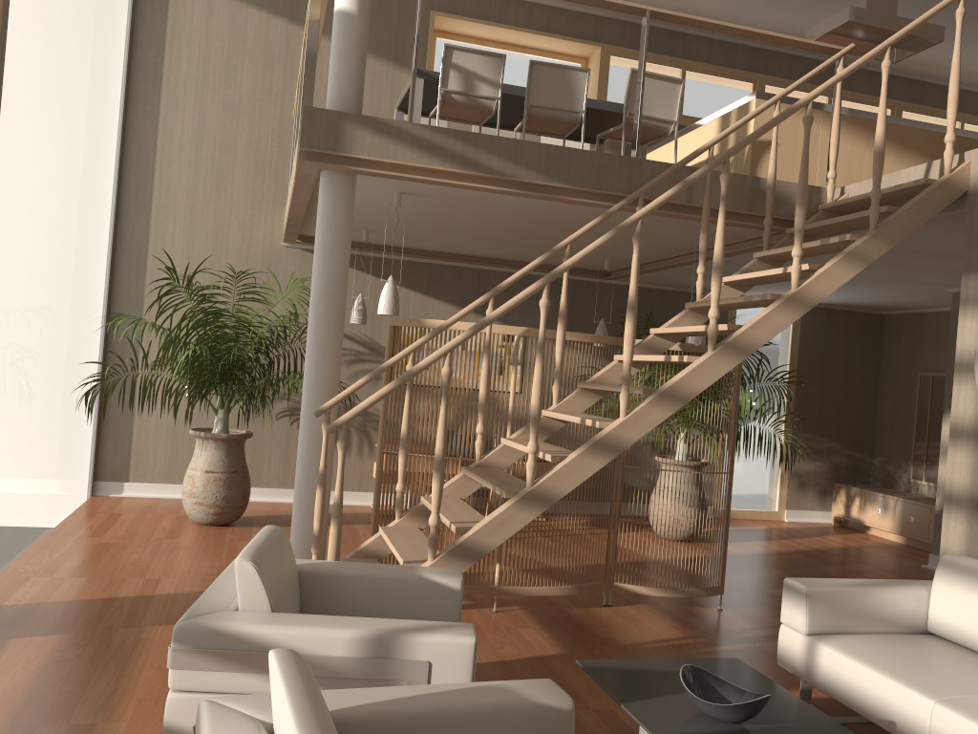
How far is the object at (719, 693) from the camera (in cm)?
279.6
